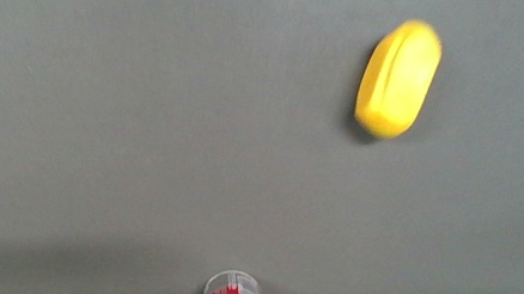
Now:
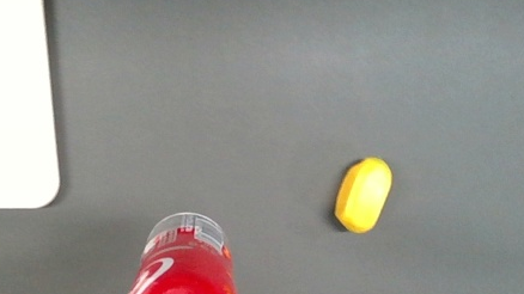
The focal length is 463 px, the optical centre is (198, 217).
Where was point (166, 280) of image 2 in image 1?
moved
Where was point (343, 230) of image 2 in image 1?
[367, 137]
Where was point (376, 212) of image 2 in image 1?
[418, 99]
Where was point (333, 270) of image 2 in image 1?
[352, 202]
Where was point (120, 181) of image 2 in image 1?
[48, 67]
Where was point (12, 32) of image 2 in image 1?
out of view
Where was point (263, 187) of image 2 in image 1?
[252, 76]
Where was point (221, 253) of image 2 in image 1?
moved
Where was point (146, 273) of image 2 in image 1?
moved
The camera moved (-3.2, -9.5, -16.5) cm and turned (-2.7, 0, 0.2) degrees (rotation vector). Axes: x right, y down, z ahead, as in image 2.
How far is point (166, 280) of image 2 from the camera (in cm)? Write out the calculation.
In image 1: it moved, so can't triangulate
Estimated depth ≈ 17.7 cm
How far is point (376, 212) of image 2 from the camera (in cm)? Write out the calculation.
In image 1: (418, 99)
Lens distortion: small
Without the rotation = (418, 99) rotated by (2.7, 0, -0.2) degrees = (420, 75)
Shift in y = 75 − 212 = -137 px
Pixels from centre = 75 − 217 = -142 px
Depth = (focal length × move down − pixels from centre × move ahead) / shift = (463 × (-9.5) − (-142) × (-16.5)) / (-137) = (-4398.5 − 2343) / (-137) = -6741.5 / (-137) = 49.2 cm
